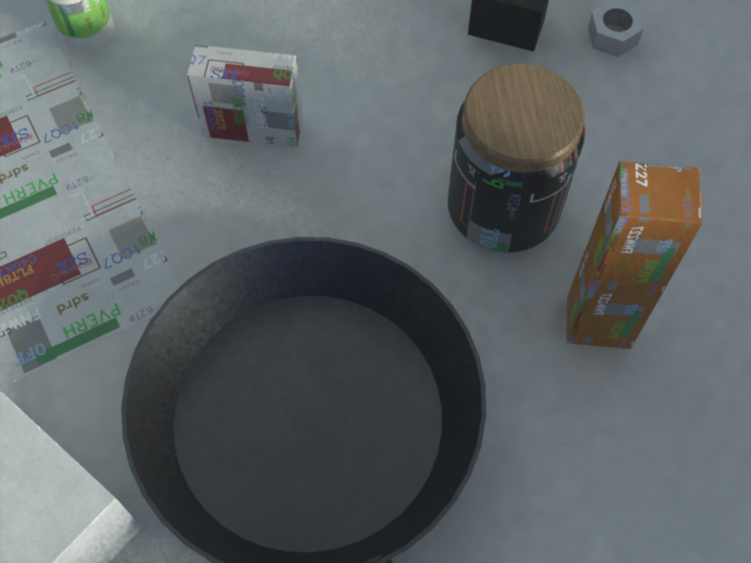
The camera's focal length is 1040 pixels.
What distance is the jar at (515,156) from the camera at in cm? Reply in plain English. I'd say 67.4 cm.
Determine whether the box at (633,252) or the nut at (620,19) is closer to the camera. Reply in plain English. The box is the nearer one.
What's the range from the camera to the surface at (483,30) in cm? Reply in plain English. Depth: 86.4 cm.
Depth reading at the pan at (303,406) in cm? Reply in plain English. It's 72.7 cm away.
What's the camera's distance to the surface at (380,396) in cm? Reply in plain English. Depth: 73.1 cm.
Between the nut at (620,19) and the surface at (473,216), what's the distance in cm? Reply in plain English. 25.0 cm
